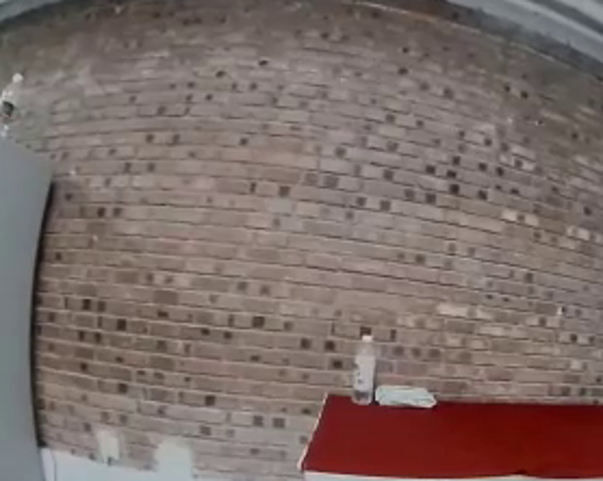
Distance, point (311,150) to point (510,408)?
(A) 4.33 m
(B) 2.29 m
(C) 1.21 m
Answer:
C
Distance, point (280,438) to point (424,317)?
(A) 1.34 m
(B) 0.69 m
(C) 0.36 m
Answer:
B
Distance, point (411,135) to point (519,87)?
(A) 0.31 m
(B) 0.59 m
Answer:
B
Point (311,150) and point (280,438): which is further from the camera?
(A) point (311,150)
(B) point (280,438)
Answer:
A
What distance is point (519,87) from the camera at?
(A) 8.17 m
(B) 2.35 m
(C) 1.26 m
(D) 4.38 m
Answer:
C
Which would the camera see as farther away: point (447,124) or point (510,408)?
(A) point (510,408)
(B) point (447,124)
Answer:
B
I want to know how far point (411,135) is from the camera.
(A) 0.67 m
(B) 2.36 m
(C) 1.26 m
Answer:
C
